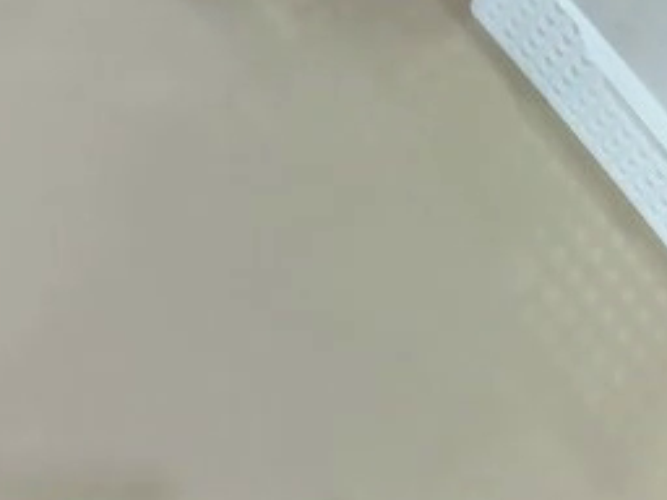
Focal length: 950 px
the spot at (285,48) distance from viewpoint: 16.8 inches.
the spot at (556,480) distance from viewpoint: 15.7 inches.
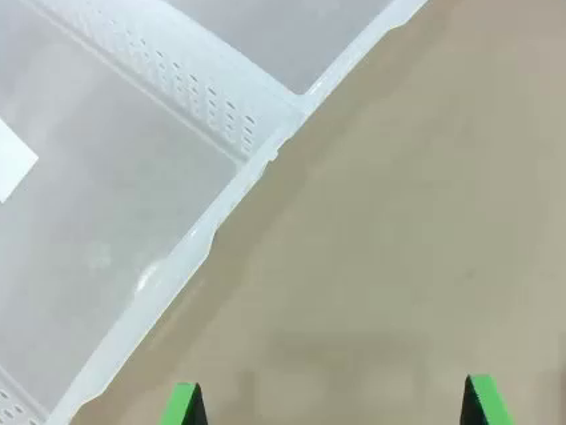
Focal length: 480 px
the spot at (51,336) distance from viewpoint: 9.6 inches.
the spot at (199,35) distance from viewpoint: 8.2 inches.
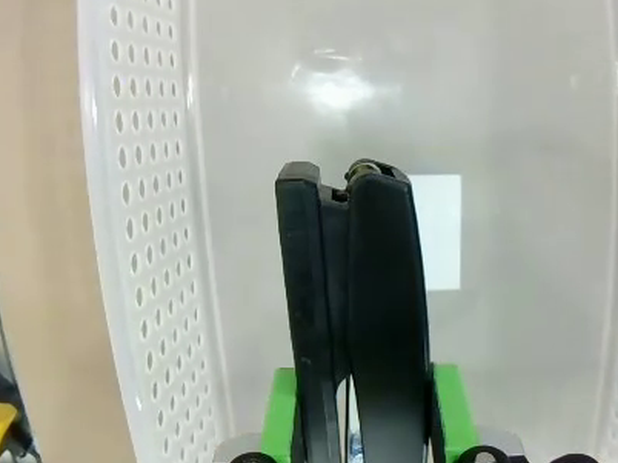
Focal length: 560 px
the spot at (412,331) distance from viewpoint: 5.1 inches.
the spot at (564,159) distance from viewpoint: 8.6 inches.
